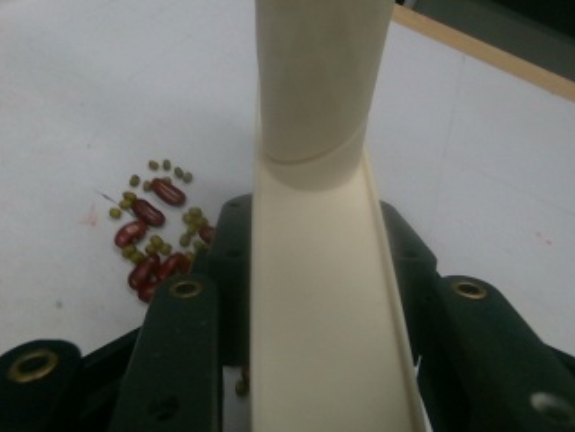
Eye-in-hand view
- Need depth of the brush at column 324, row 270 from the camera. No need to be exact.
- about 8 cm
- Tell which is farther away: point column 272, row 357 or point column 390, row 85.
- point column 390, row 85
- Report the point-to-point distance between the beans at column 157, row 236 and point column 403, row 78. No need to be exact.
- about 22 cm
